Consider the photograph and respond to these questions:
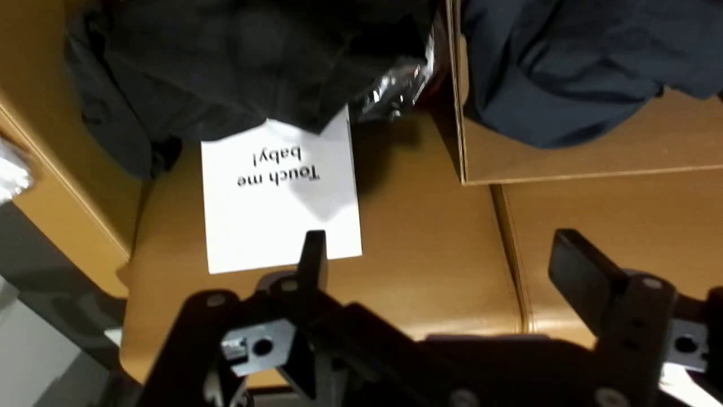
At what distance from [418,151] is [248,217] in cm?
28.8

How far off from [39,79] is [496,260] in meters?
0.648

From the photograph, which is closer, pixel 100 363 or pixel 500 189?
pixel 500 189

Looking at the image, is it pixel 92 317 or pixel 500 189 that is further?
pixel 92 317

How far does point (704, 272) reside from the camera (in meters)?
0.555

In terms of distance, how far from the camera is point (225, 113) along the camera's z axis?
1.993ft

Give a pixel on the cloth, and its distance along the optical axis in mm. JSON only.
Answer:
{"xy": [226, 63], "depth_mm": 524}

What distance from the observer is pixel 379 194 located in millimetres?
645

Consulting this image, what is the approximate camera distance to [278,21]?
501mm

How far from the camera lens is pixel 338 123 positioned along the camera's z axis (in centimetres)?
62.8

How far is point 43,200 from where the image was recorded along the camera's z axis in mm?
579

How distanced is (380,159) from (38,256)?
165.9 cm

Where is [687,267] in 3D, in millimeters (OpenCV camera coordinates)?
(436, 84, 560)

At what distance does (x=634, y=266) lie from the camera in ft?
1.844

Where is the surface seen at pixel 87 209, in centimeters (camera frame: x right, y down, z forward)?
(-39.8, 0.6, 59.7)

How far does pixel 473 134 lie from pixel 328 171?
22.4 centimetres

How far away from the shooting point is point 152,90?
564 millimetres
